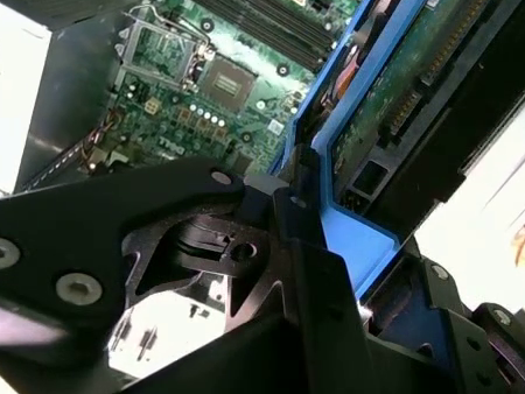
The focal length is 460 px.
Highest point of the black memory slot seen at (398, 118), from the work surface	31.9 centimetres
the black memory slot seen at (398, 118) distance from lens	12.3 centimetres
